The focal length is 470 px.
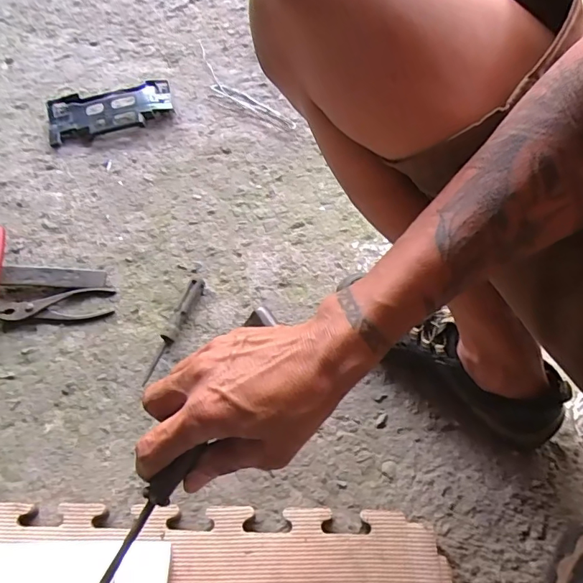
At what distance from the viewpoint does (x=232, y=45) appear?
0.87 m

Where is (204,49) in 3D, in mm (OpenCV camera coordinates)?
(-160, -447, 866)

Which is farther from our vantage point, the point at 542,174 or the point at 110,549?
the point at 110,549

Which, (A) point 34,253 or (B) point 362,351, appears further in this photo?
(A) point 34,253

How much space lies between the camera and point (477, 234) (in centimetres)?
25.4

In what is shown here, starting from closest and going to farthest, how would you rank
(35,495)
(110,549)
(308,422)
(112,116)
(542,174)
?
(542,174)
(308,422)
(110,549)
(35,495)
(112,116)

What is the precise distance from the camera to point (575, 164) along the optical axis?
0.24 m

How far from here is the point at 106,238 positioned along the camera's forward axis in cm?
68.2

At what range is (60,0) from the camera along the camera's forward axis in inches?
37.85

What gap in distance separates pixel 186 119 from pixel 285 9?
0.54 meters

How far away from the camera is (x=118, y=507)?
0.51 meters

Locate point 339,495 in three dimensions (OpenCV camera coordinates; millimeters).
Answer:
(51, 219, 502)

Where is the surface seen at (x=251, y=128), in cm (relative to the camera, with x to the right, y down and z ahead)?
(-6.4, -26.3, 75.8)

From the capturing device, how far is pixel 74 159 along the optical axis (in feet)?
2.48

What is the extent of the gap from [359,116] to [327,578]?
413mm

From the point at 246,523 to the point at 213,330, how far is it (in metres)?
0.23

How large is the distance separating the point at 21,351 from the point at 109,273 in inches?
5.79

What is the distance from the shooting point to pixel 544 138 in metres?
0.24

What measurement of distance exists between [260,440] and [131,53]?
2.790 ft

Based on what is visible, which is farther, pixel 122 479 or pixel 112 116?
pixel 112 116

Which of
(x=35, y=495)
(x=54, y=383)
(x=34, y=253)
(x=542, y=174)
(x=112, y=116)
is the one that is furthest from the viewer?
(x=112, y=116)

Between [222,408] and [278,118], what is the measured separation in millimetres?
611

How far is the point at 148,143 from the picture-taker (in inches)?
29.89
